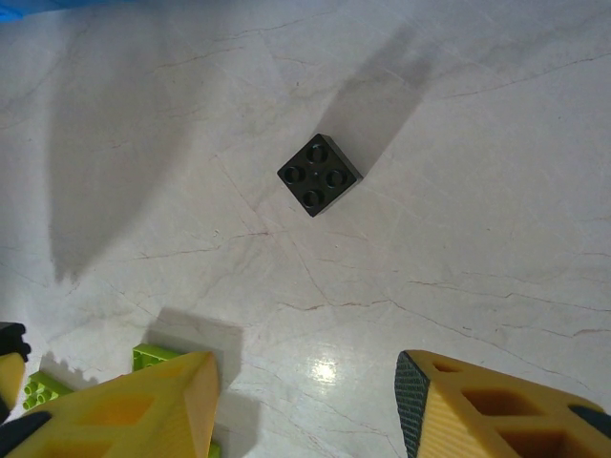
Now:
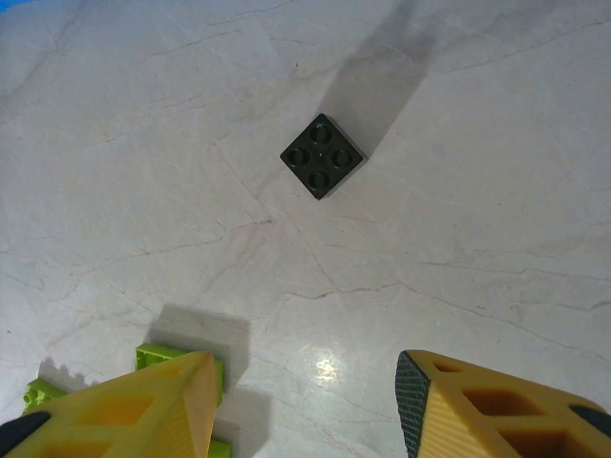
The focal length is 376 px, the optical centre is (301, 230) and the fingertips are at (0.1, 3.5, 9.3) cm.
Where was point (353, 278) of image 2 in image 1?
[344, 292]
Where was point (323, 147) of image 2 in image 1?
[318, 166]
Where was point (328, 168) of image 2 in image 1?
[323, 187]
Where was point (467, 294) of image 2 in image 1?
[453, 314]
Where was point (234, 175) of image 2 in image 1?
[233, 186]
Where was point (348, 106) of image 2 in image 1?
[346, 126]
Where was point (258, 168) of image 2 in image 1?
[256, 181]
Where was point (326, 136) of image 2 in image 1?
[322, 156]
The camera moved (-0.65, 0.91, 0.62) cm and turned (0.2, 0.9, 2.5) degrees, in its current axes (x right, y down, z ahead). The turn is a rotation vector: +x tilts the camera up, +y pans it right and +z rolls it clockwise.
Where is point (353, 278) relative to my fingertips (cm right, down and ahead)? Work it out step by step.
Same point in image 1: (344, 292)
Lens distortion: small, but there's too little parallax to triangulate reliably
Estimated depth: about 21.4 cm
Right of the camera = (x - centre x) * depth / focal length = (353 - 301) * 21.4 / 376 = 3.0 cm
Down from the camera = (y - centre y) * depth / focal length = (278 - 230) * 21.4 / 376 = 2.7 cm
Offset = (right, down, depth) - fingertips = (3.0, 2.7, 21.4) - (0.1, 3.5, 9.3) = (2.9, -0.8, 12.1) cm
Is that point where the fingertips would close? no
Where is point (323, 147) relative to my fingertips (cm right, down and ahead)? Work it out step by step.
Same point in image 1: (318, 166)
Lens distortion: small
With the camera's turn undone = (318, 166) rotated by (-0.2, -0.9, -2.5) degrees = (309, 167)
Disparity in y = 167 - 147 = 20 px
Pixels from centre = 167 - 230 = -63 px
Depth = (focal length * move down - pixels from centre * move ahead) / disparity = (376 * 0.91 - (-63) * 0.62) / 20 = (342.16 - (-39.06)) / 20 = 381.22 / 20 = 19.1 cm
Right of the camera = (x - centre x) * depth / focal length = (323 - 301) * 19.1 / 376 = 1.1 cm
Down from the camera = (y - centre y) * depth / focal length = (147 - 230) * 19.1 / 376 = -4.2 cm
Offset = (right, down, depth) - fingertips = (1.1, -4.2, 19.1) - (0.1, 3.5, 9.3) = (1.0, -7.7, 9.8) cm
Is that point where the fingertips would close? no
